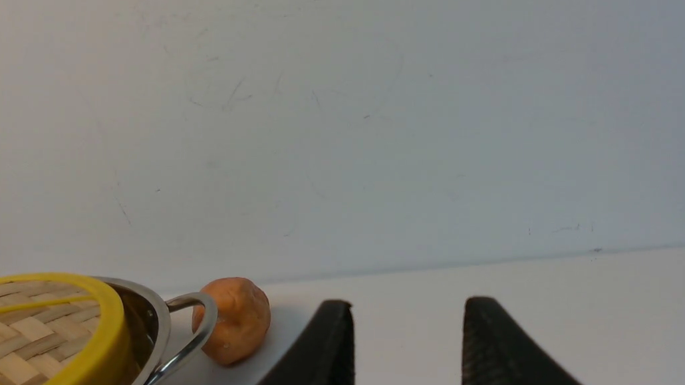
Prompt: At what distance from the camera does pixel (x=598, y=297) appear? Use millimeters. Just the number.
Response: 537

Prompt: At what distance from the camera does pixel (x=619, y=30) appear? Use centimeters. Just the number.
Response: 52.0

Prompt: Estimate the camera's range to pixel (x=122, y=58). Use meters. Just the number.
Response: 0.565

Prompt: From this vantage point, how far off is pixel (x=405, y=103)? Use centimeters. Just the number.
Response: 56.1

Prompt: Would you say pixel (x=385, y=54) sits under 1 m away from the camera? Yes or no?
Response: Yes.

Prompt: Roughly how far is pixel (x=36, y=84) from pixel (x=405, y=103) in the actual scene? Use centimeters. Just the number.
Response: 34.1

